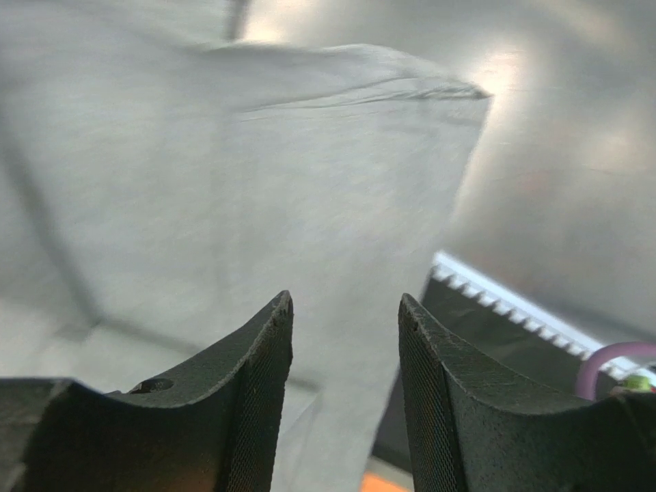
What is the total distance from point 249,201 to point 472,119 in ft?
0.41

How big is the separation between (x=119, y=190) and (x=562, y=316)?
10.35 inches

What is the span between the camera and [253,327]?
0.369 ft

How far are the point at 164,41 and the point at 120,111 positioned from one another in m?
0.04

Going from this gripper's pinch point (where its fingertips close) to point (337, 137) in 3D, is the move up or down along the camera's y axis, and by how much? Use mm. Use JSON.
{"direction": "up", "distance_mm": 77}

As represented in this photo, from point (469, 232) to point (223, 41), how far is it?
16.3 centimetres

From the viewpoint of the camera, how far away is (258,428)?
0.09 metres

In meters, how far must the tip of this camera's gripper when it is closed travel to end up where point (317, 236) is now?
0.10

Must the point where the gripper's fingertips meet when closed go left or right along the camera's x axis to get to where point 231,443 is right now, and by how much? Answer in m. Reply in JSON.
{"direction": "left", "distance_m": 0.021}

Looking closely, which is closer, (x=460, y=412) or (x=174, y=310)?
(x=460, y=412)

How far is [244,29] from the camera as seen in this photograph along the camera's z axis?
22.2 cm

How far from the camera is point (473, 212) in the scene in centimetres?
24.1

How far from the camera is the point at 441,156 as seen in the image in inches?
9.22

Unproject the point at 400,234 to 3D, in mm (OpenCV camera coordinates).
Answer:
(41, -7, 246)

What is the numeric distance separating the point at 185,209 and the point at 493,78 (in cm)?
17.7

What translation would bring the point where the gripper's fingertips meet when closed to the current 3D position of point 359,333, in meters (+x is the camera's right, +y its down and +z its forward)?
(0.013, 0.032, 0.115)

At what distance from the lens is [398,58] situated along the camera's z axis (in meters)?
0.22

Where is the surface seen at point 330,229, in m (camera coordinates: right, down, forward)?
(0.002, -0.009, 0.247)

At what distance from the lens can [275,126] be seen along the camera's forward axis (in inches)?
9.21

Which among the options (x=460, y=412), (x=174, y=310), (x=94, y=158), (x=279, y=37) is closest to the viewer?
(x=460, y=412)

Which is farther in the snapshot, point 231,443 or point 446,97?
point 446,97

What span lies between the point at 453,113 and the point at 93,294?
22.9 centimetres

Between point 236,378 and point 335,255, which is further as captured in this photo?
point 335,255

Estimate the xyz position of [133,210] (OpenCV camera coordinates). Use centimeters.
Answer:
(-10.7, -1.9, 25.0)

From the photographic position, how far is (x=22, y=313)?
27.2 cm

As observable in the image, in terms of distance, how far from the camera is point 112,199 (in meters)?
0.25

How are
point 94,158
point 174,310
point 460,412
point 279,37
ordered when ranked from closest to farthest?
point 460,412 → point 279,37 → point 94,158 → point 174,310
